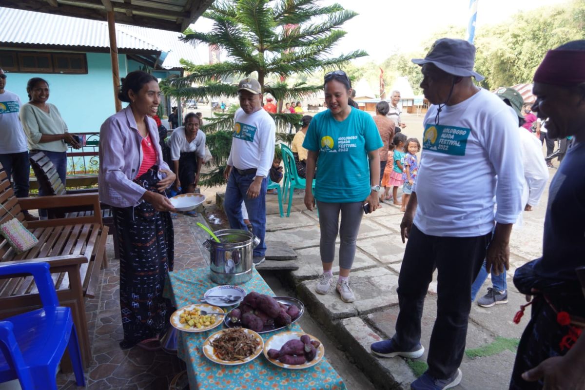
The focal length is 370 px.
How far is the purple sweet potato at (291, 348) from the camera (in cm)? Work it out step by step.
Endpoints: (279, 349), (303, 349)
Physical size ≈ 10.4 cm
Size in pixels = 303 - 279 = 24 px
Distance from the camera = focal length × physical size / size in pixels = 370 × 10.4 / 24 = 160.3 cm
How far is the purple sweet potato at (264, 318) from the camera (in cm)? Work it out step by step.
Endpoints: (254, 311), (273, 325)
Physical size ≈ 11.5 cm
Size in pixels = √((273 - 254)² + (325 - 311)²) = 24 px
Distance from the camera = focal length × physical size / size in pixels = 370 × 11.5 / 24 = 177.3 cm
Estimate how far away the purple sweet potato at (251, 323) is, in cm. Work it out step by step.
Endpoints: (241, 317), (263, 326)
Physical size ≈ 11.8 cm
Size in pixels = √((263 - 241)² + (326 - 317)²) = 24 px
Distance from the camera = focal length × physical size / size in pixels = 370 × 11.8 / 24 = 181.9 cm
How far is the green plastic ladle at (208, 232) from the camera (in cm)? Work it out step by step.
Endpoints: (197, 222), (220, 242)
Physical size ≈ 19.3 cm
Size in pixels = √((220 - 197)² + (242 - 222)²) = 30 px
Distance from the camera = focal length × physical size / size in pixels = 370 × 19.3 / 30 = 238.0 cm
